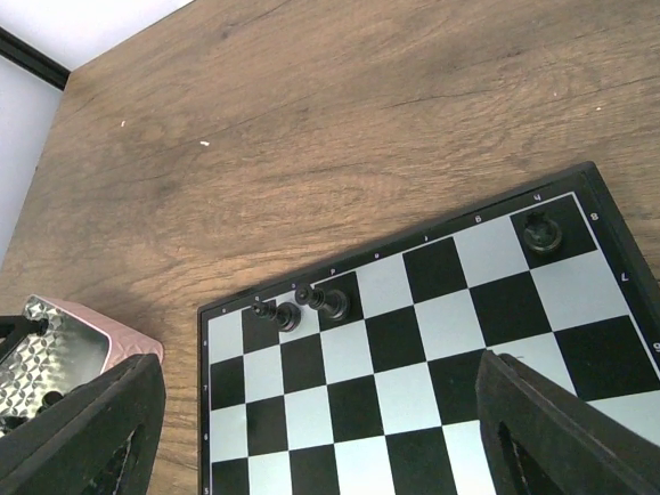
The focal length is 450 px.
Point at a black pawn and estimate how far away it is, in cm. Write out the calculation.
Location: (544, 233)
Edge pixels: (528, 246), (553, 220)
Apparent size = √((553 - 528)² + (246 - 220)²) = 36 px
Physical size ≈ 1.7 cm
Distance = focal length × physical size / apparent size = 450 × 1.7 / 36 = 21.2 cm
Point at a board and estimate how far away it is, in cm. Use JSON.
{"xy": [356, 404], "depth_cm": 24.8}
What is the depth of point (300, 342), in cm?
28.3
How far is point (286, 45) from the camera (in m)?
0.433
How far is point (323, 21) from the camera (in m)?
0.414
